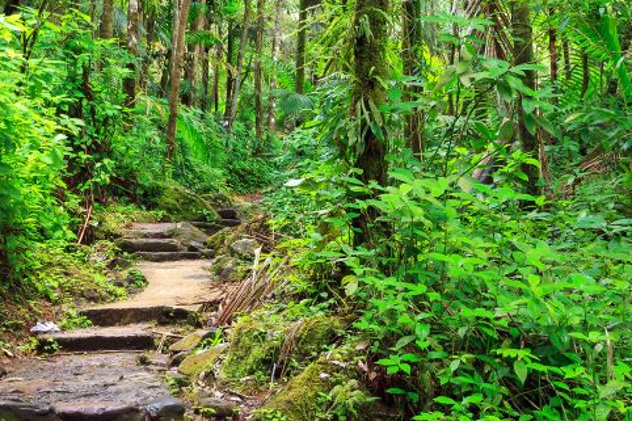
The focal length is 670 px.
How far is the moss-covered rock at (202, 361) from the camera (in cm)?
465.6
